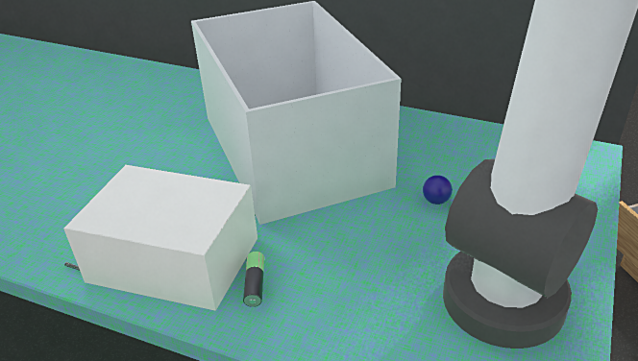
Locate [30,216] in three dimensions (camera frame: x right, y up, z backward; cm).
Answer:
(-39.0, -4.9, -83.1)

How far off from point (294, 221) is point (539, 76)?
396 mm

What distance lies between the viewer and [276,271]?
728 mm

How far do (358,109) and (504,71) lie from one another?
450 mm

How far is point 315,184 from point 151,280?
24.1 centimetres

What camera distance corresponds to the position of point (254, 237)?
764mm

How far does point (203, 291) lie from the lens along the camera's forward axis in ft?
2.187

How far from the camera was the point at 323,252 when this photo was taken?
0.752 metres

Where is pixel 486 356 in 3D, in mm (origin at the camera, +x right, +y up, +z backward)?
(173, -182, -616)

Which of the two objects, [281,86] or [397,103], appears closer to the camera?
[397,103]

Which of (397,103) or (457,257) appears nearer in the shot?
(457,257)

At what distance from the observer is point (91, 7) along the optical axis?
1.401 metres

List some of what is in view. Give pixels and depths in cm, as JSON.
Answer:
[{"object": "battery", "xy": [254, 279], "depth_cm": 68.9}, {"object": "ball", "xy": [437, 189], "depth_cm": 79.4}, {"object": "box", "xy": [165, 235], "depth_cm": 65.7}]

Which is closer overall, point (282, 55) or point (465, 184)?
point (465, 184)

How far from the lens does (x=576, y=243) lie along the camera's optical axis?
1.900ft

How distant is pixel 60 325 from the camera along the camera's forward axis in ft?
5.372

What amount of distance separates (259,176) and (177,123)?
1.050 feet

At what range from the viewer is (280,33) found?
38.72 inches
